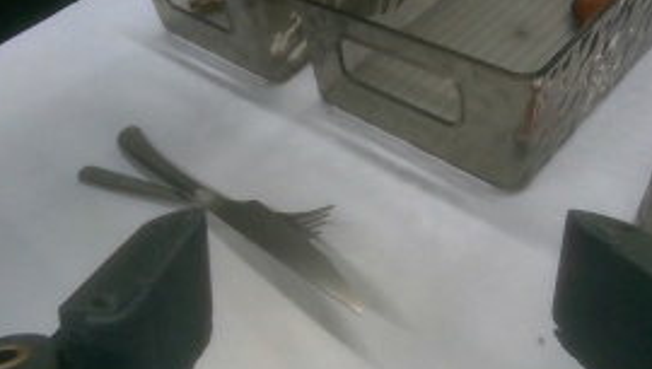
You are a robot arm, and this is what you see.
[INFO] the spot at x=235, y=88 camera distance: 15.0 inches
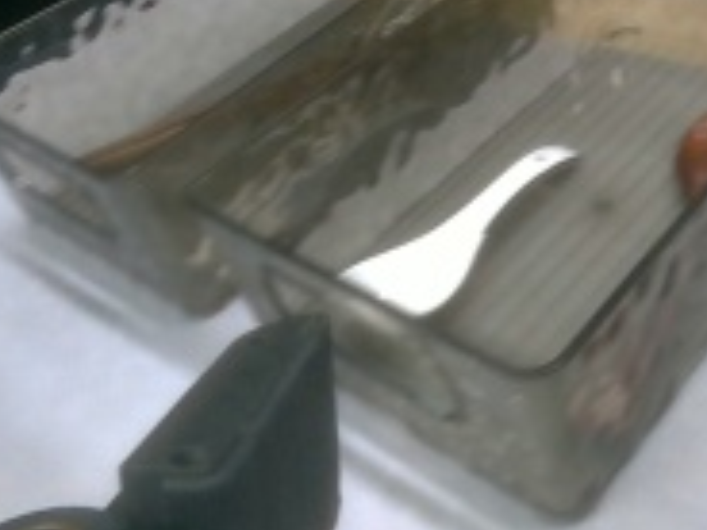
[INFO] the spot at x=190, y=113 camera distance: 18.9 inches
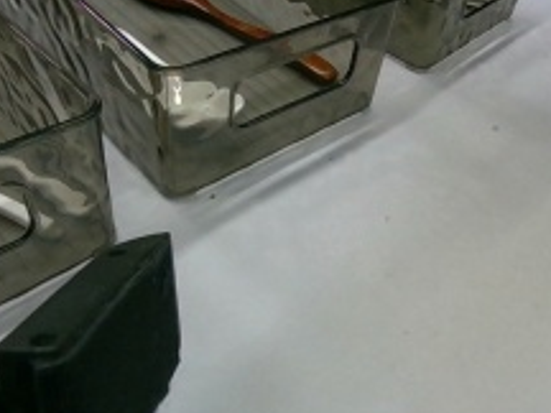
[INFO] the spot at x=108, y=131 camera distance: 12.0 inches
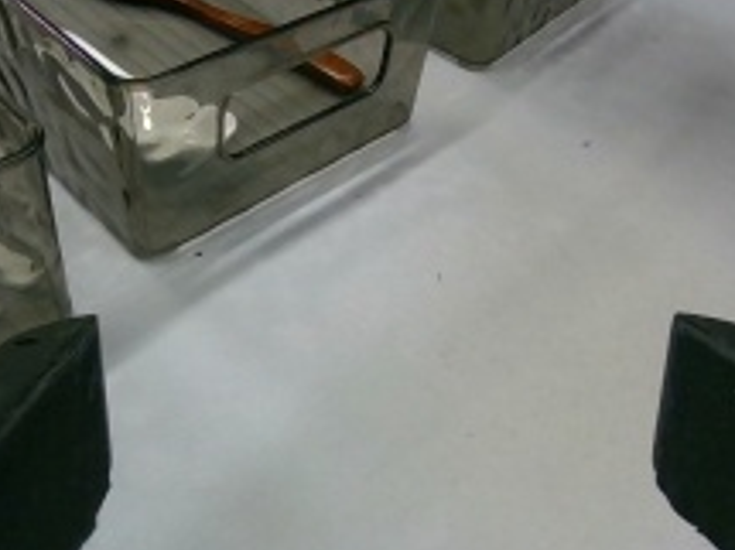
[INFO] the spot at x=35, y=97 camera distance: 10.4 inches
